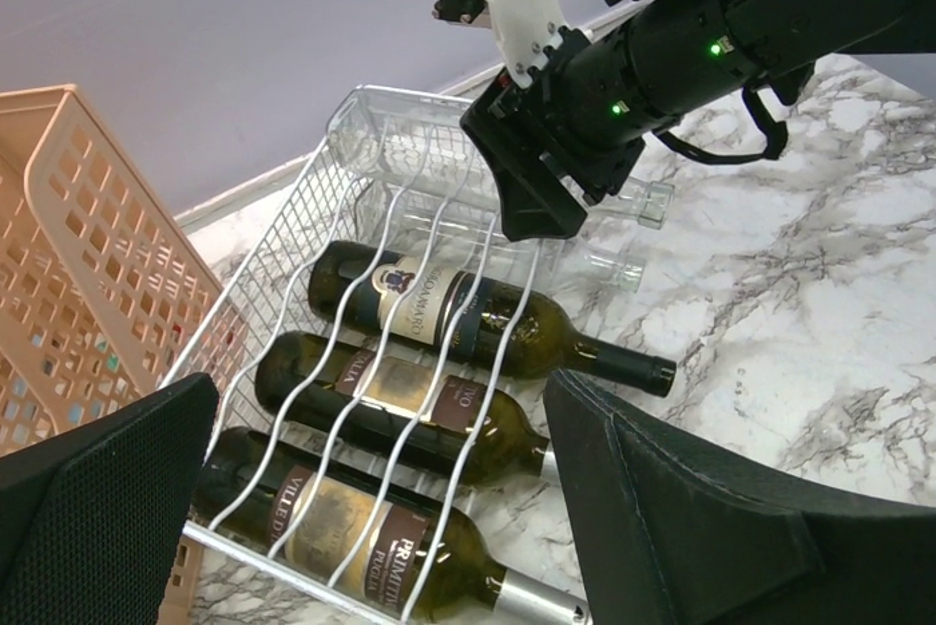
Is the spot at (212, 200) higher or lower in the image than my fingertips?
higher
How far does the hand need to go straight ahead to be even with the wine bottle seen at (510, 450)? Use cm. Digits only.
9.9
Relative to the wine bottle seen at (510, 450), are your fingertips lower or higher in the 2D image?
higher
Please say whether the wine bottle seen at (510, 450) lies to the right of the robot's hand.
yes
